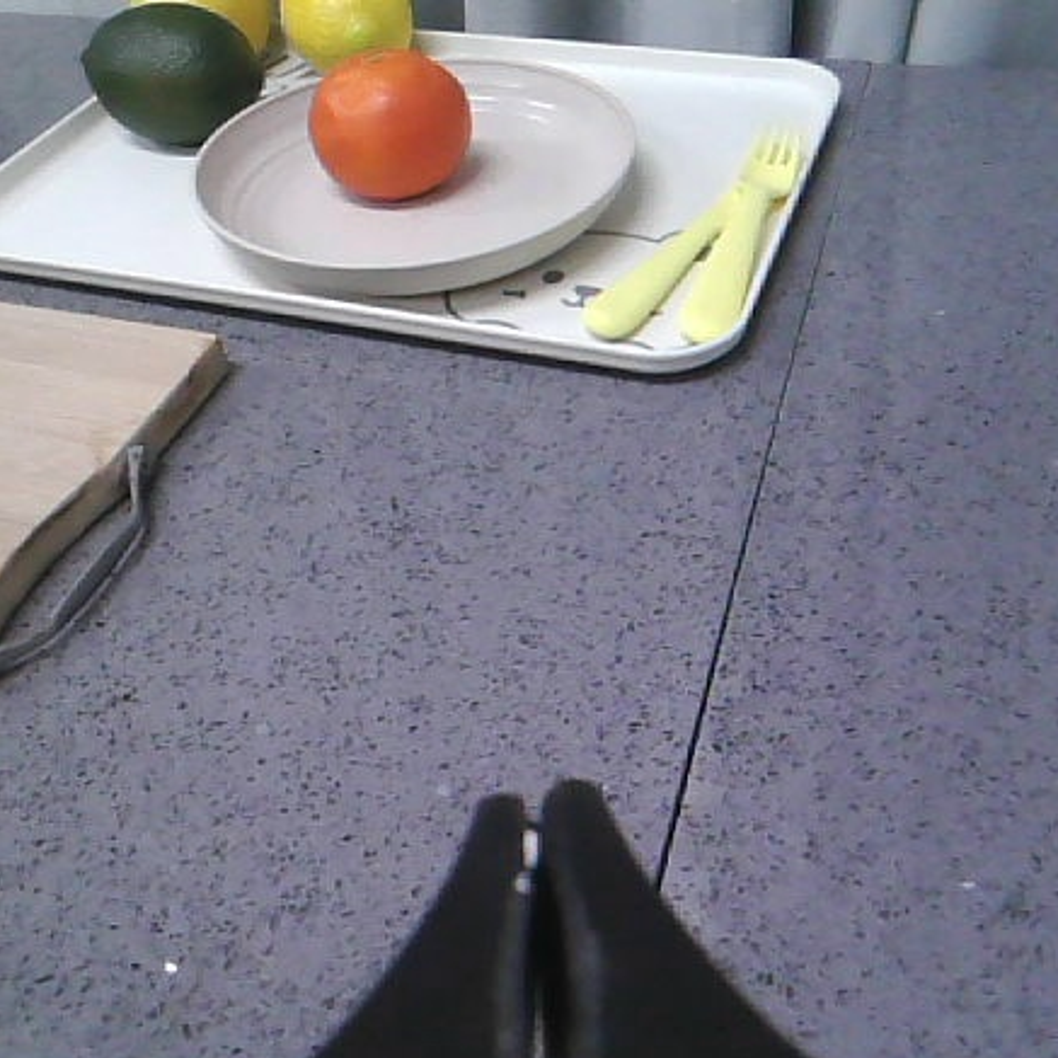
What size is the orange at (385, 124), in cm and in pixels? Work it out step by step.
True size ≈ 7.1 cm
Edge pixels: (308, 124), (470, 124)
Apparent size = 470 - 308 = 162 px
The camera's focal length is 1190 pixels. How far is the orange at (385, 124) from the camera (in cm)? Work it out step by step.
Distance = focal length · true size / apparent size = 1190 · 7.1 / 162 = 52.2 cm
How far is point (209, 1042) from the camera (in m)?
0.281
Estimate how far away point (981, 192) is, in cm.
53.6
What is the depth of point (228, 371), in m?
0.474
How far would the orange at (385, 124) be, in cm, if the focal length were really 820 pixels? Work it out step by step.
Distance = focal length · true size / apparent size = 820 · 7.1 / 162 = 35.9 cm
